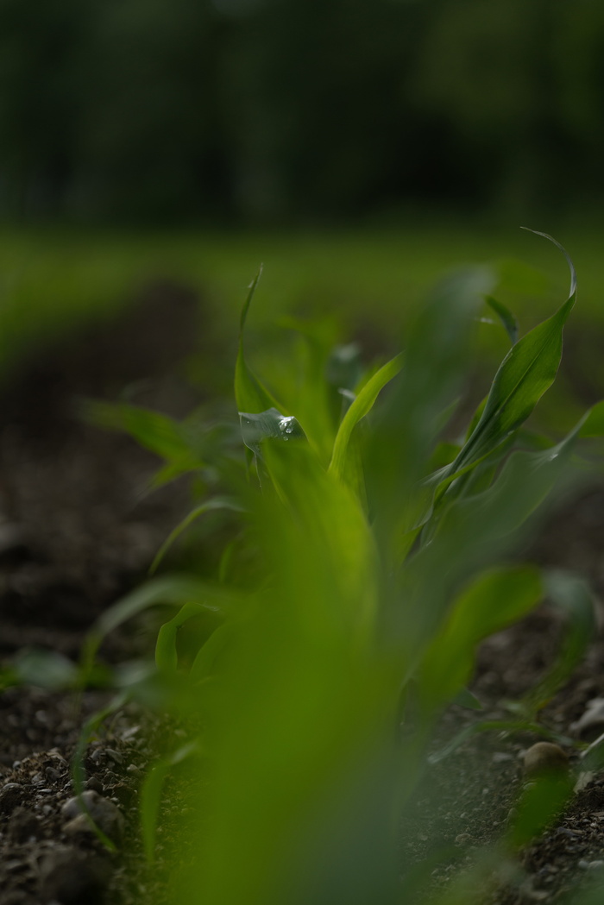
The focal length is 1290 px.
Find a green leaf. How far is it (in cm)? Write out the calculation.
Location: (519, 381)
Opposite edges: (459, 472), (573, 267)
Size in the image = √((573 − 459)² + (472 − 267)²) = 235 px
Actual size ≈ 10.3 cm
Depth = focal length × actual size ÷ size in the image = 1290 × 10.3 ÷ 235 = 56.5 cm
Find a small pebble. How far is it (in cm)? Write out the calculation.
Location: (96, 813)
Opposite edges: (61, 807), (123, 823)
Size in the image = √((123 − 61)² + (823 − 807)²) = 64 px
Actual size ≈ 2.7 cm
Depth = focal length × actual size ÷ size in the image = 1290 × 2.7 ÷ 64 = 54.4 cm
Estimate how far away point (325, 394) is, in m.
0.738
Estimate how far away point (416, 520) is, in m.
0.600
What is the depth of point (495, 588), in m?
0.476
